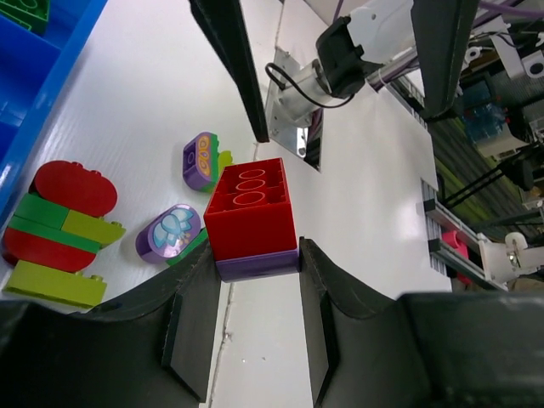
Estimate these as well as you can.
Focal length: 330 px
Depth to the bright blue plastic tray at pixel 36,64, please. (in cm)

About 27.9 cm

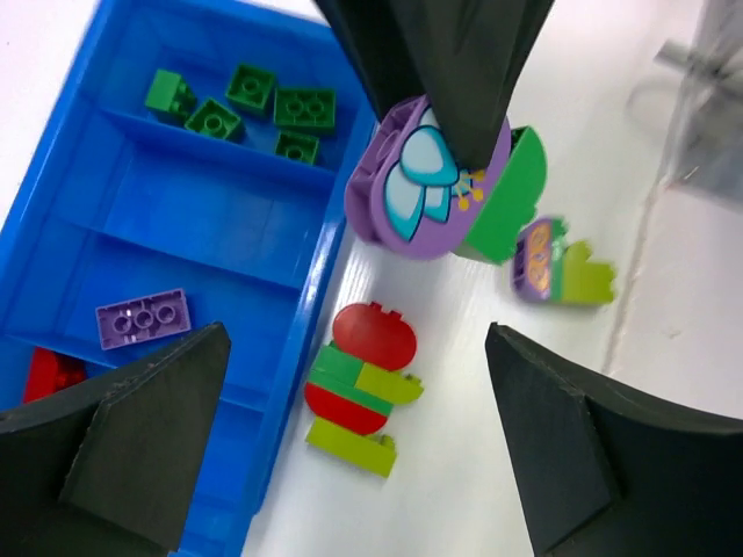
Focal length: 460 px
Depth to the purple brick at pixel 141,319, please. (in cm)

About 33.0 cm

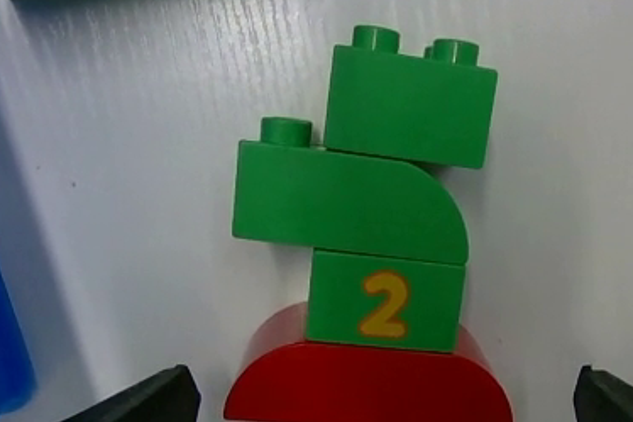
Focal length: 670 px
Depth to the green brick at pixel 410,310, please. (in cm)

About 13.8 cm

